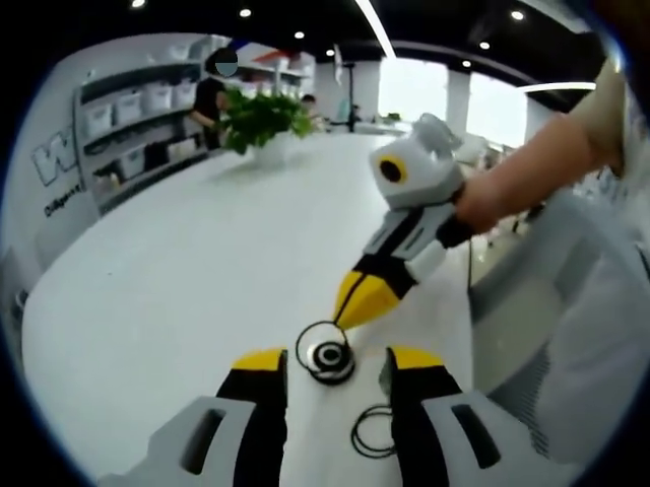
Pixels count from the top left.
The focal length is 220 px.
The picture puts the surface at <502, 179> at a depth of 16.3 cm.
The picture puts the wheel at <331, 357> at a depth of 16.9 cm.
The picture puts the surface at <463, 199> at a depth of 16.6 cm.
